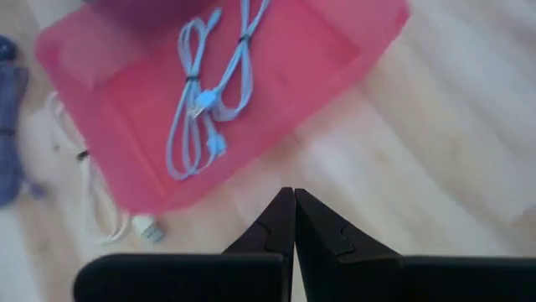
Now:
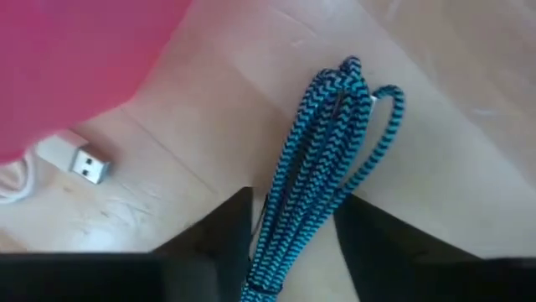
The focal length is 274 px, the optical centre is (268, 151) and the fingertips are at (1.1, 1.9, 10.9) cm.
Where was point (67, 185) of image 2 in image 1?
[133, 241]
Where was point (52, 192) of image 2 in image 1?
[122, 243]
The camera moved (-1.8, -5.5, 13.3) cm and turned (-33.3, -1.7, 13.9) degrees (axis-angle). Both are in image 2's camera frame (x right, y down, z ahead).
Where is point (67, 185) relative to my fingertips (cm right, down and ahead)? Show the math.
Same point in image 1: (133, 241)
Lens distortion: small
Corrected for the turn = (133, 241) rotated by (33.3, 1.7, -13.9) degrees = (154, 106)
Parallax in x = 154 - 67 = 87 px
Pixels from centre = 154 - 268 = -114 px
Depth = (focal length * move right - pixels from centre * move ahead) / parallax = (274 * (-1.8) - (-114) * 13.3) / 87 = (-493.2 - (-1516.2)) / 87 = 1023 / 87 = 11.8 cm
Right of the camera = (x - centre x) * depth / focal length = (67 - 268) * 11.8 / 274 = -8.7 cm
Down from the camera = (y - centre y) * depth / focal length = (185 - 151) * 11.8 / 274 = 1.5 cm
Offset = (right, down, depth) - fingertips = (-8.7, 1.5, 11.8) - (1.1, 1.9, 10.9) = (-9.8, -0.4, 0.9) cm
Between the fingers? no
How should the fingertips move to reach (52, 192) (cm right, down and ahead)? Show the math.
Same point in image 1: (122, 243)
Lens distortion: small
Corrected for the turn = (122, 243) rotated by (33.3, 1.7, -13.9) degrees = (145, 110)
Parallax in x = 145 - 52 = 93 px
Pixels from centre = 145 - 268 = -123 px
Depth = (focal length * move right - pixels from centre * move ahead) / parallax = (274 * (-1.8) - (-123) * 13.3) / 93 = (-493.2 - (-1635.9)) / 93 = 1142.7 / 93 = 12.3 cm
Right of the camera = (x - centre x) * depth / focal length = (52 - 268) * 12.3 / 274 = -9.7 cm
Down from the camera = (y - centre y) * depth / focal length = (192 - 151) * 12.3 / 274 = 1.8 cm
Offset = (right, down, depth) - fingertips = (-9.7, 1.8, 12.3) - (1.1, 1.9, 10.9) = (-10.8, -0.1, 1.4) cm
Between the fingers? no
